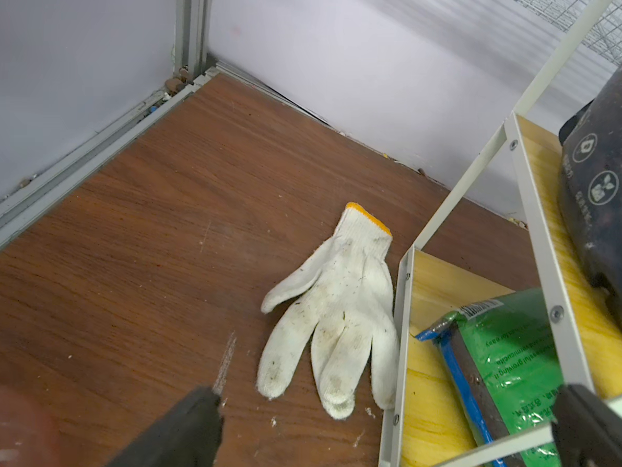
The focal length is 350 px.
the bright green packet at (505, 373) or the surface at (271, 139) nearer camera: the bright green packet at (505, 373)
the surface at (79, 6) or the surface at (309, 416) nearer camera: the surface at (309, 416)
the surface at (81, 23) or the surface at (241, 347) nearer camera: the surface at (241, 347)
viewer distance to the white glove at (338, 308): 32.6 centimeters
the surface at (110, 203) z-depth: 35.2 centimeters
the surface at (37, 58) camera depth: 33.8 centimeters
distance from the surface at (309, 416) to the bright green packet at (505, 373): 15.1 centimeters
